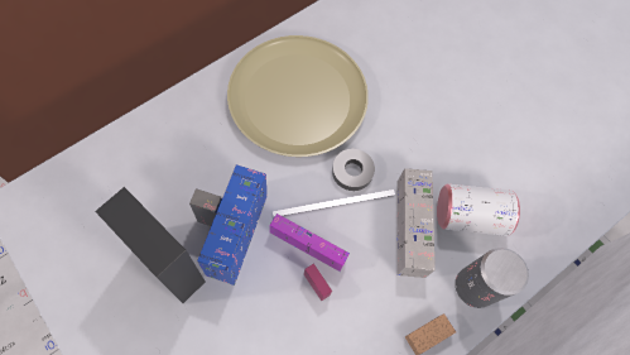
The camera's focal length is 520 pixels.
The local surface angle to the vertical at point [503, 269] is 90°.
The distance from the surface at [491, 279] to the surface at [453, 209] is 132 millimetres.
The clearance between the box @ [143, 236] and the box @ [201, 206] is 58 millimetres.
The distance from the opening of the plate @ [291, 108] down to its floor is 18 millimetres.
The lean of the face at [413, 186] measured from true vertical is 90°.
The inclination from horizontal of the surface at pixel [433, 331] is 1°.
